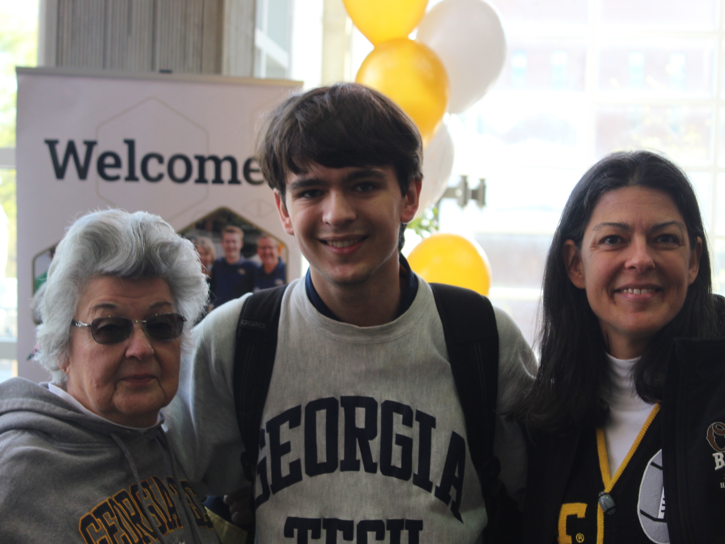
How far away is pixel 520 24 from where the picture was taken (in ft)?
18.2

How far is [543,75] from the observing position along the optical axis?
5543mm

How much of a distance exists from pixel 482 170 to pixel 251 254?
10.0 ft

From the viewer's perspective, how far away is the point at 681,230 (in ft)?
4.43

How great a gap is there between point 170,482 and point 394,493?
1.58 ft

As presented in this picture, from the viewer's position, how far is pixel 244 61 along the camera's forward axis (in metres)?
2.64

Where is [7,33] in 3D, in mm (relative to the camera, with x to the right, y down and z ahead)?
(-1976, -1327, 3482)

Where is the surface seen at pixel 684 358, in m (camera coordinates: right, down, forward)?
(0.64, 0.17, 1.25)

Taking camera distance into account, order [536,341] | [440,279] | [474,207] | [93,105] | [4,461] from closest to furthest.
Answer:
[4,461] → [536,341] → [93,105] → [440,279] → [474,207]

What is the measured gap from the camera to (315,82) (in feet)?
16.6

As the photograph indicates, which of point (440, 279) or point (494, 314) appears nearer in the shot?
point (494, 314)

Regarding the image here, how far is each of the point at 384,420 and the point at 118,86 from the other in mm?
1524

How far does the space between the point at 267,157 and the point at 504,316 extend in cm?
69

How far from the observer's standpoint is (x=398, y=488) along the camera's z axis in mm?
1330

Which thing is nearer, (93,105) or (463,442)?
(463,442)

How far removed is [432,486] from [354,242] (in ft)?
1.80

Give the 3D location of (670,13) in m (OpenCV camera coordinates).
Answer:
(2.70, -2.26, 5.49)

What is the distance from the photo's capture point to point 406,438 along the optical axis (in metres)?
1.36

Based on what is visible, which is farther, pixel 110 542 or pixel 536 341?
pixel 536 341

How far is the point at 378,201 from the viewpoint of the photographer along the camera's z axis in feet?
4.41

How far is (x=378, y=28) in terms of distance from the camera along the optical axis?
2.71m

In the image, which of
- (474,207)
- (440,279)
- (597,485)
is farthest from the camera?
(474,207)

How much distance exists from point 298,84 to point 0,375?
250 centimetres
